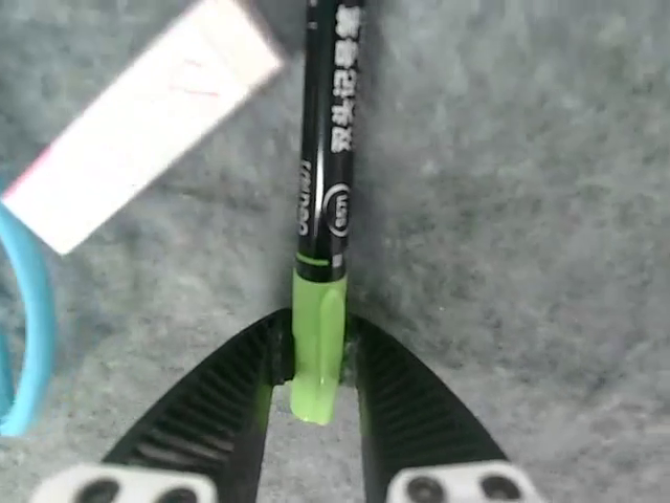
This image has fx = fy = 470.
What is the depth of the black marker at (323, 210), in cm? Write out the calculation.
Physical size ≈ 1.1 cm
Edge pixels: (297, 209), (349, 212)
Size in pixels = √((349 − 297)² + (212 − 209)²) = 52 px
Depth = focal length × physical size ÷ size in pixels = 470 × 1.1 ÷ 52 = 9.9 cm
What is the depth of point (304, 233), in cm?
10.1
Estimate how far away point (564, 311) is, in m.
0.114
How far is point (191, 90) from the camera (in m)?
0.084
